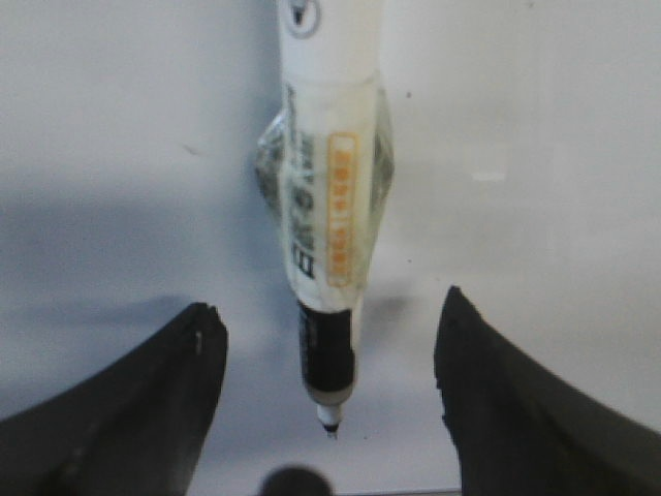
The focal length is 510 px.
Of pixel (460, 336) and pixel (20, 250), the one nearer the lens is pixel (460, 336).
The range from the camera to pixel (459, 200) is 4.9 in.
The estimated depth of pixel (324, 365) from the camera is 4.5 in.
